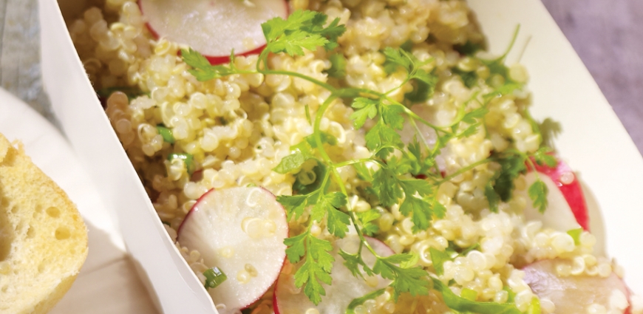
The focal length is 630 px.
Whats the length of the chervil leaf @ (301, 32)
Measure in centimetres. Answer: Approximately 1.9 cm
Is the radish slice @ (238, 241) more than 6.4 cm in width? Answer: No
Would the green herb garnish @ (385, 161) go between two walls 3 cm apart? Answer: No
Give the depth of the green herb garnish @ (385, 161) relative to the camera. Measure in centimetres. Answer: Approximately 15.7 cm
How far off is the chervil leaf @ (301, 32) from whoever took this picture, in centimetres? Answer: Approximately 14.9 cm
